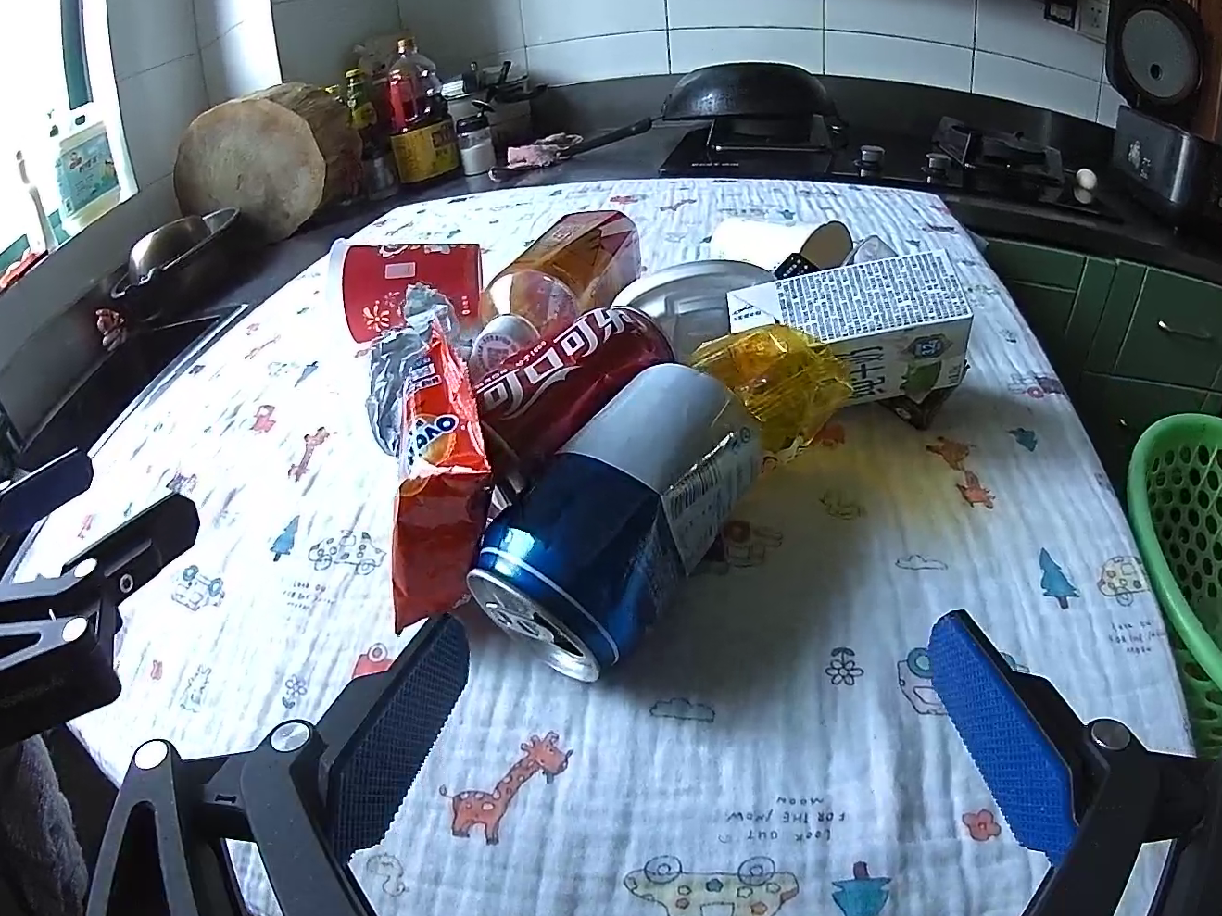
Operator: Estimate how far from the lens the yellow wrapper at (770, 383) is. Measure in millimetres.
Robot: 213 mm or so.
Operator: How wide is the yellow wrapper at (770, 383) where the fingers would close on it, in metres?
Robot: Close to 0.050 m.
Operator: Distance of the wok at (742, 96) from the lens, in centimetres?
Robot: It's about 79.3 cm away.
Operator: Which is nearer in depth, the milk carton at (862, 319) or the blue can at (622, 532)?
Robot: Going with the blue can.
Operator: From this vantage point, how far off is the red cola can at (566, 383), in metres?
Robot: Looks like 0.225 m.
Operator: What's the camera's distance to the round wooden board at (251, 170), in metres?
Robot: Its depth is about 0.667 m.
